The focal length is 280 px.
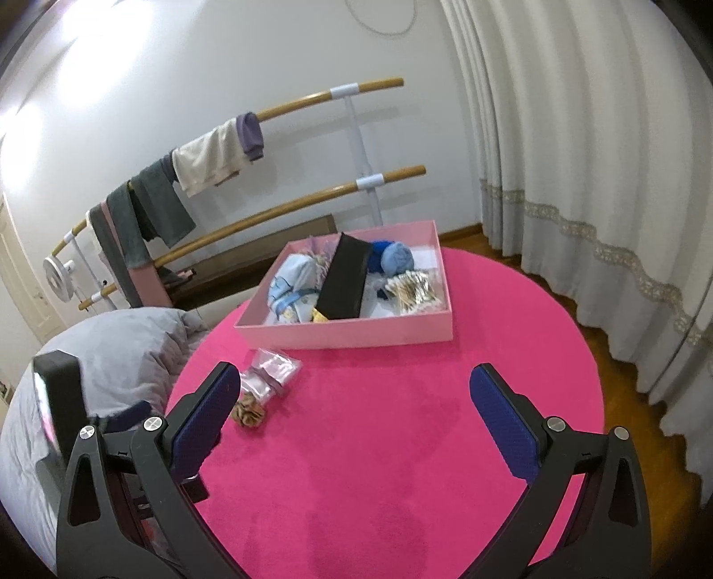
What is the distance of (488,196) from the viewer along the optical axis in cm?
146.3

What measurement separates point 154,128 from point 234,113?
1.736 feet

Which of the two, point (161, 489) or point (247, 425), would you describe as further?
point (247, 425)

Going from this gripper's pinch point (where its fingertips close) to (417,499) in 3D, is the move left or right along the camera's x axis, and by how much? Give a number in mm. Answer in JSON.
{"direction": "right", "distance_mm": 54}

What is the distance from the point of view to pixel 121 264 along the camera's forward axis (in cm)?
121.3

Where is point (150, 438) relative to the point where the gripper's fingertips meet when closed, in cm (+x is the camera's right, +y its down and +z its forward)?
(-6.1, 0.7, -7.4)

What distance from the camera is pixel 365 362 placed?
31.8cm

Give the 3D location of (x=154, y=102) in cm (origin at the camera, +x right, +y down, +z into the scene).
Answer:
(-117.1, -111.3, 100.9)

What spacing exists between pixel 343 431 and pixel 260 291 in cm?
26.7

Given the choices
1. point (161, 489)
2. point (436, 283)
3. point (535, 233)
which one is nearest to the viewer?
point (161, 489)

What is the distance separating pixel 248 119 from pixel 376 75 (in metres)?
0.77

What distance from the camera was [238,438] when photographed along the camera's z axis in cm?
26.0

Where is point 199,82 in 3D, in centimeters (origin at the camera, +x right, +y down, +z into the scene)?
(-86.3, -117.1, 102.8)

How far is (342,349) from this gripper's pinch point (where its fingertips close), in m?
0.22

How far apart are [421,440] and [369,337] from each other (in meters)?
0.14

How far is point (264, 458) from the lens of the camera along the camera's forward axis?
0.24 meters

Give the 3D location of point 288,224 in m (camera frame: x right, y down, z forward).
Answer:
(-0.405, -0.416, 1.655)

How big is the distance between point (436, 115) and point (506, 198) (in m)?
0.67

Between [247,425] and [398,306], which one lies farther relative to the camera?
[398,306]

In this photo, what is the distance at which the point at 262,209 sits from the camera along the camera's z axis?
155.4 centimetres

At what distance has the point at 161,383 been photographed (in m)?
0.47

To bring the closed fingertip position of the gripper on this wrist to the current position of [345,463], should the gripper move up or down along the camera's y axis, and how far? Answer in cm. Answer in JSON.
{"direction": "down", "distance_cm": 12.7}

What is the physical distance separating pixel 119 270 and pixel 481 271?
5.885ft

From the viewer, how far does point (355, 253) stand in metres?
0.40

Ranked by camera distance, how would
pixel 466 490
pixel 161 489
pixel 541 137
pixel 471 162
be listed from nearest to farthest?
pixel 161 489 → pixel 466 490 → pixel 541 137 → pixel 471 162

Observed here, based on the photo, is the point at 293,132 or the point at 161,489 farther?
the point at 293,132

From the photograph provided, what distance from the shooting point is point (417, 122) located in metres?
1.40
